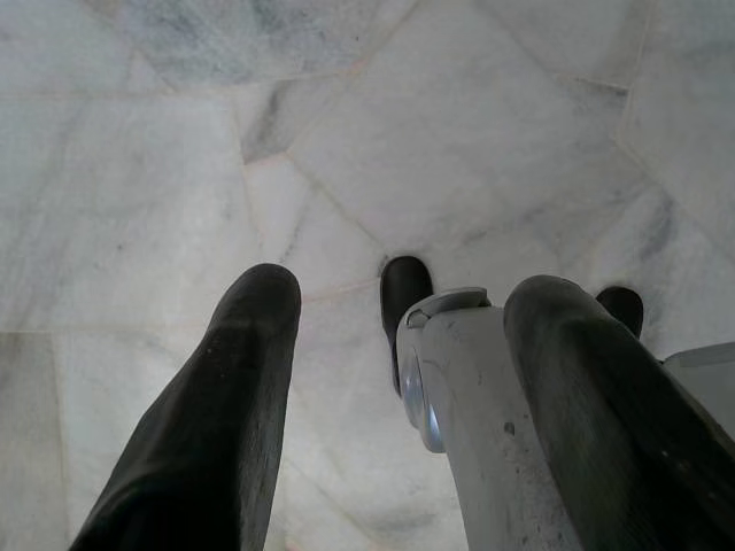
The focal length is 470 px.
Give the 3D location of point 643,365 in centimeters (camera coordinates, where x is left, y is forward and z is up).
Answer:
(-3.9, 6.8, -1.3)

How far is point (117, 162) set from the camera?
632 mm

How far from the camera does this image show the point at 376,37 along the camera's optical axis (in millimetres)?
609

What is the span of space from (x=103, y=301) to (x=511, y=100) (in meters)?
0.62

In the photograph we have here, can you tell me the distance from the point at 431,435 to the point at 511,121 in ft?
1.62

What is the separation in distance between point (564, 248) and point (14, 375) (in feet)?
2.62

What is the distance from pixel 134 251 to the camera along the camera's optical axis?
2.105 ft

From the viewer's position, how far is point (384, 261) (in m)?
0.63

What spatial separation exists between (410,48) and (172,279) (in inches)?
17.68

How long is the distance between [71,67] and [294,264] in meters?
0.40

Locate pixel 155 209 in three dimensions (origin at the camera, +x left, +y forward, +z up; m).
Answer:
(0.299, 0.636, 0.095)

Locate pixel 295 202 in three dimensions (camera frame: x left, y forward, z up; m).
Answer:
(0.105, 0.629, 0.102)

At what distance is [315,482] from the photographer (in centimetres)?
65.7

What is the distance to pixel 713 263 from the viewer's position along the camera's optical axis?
631 mm

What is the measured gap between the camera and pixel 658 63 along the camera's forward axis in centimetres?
61.1

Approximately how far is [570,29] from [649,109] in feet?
0.49

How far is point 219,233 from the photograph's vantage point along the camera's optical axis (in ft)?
2.08

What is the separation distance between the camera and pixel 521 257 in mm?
635
